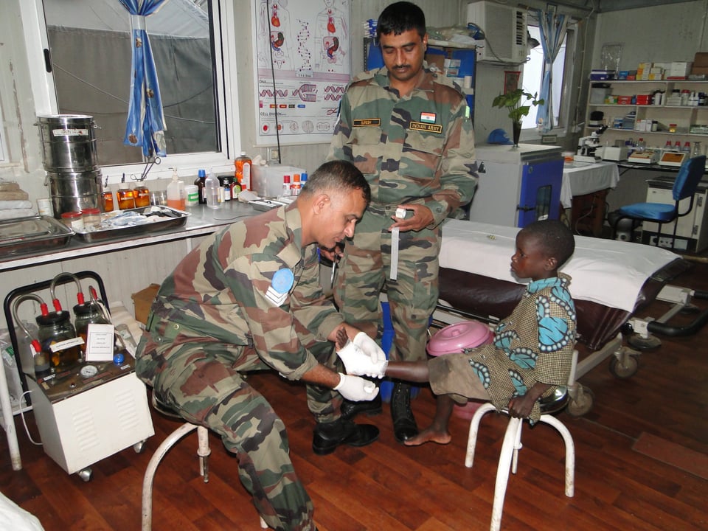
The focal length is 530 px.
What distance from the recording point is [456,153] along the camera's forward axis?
7.34ft

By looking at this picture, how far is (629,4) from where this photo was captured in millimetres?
6004

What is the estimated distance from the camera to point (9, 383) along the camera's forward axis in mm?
2379

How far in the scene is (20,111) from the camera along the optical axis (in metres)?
2.45

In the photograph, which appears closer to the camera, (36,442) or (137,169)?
(36,442)

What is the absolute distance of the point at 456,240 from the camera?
2.81 metres

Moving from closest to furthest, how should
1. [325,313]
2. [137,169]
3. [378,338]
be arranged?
[325,313], [378,338], [137,169]

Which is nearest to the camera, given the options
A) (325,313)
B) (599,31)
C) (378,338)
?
(325,313)

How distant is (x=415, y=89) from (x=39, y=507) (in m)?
2.14

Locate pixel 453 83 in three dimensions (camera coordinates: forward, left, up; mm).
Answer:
(2264, -426, 775)

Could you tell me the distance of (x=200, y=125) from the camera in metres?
3.37

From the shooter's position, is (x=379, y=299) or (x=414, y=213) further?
(x=379, y=299)

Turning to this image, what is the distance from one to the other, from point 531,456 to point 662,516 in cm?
48

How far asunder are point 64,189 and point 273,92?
1.39m

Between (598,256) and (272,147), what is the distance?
2.02 metres

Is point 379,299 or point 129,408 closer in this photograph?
point 129,408

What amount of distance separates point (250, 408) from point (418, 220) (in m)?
1.00

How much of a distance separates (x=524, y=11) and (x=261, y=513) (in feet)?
16.3

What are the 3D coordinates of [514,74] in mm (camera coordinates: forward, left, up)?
(5215, -1575, 1879)

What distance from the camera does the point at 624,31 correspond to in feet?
20.4

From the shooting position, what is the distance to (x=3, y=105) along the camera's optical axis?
2.39 metres

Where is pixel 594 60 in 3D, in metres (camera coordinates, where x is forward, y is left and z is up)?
(6.52, -2.95, 2.51)

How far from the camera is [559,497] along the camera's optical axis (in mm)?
1922
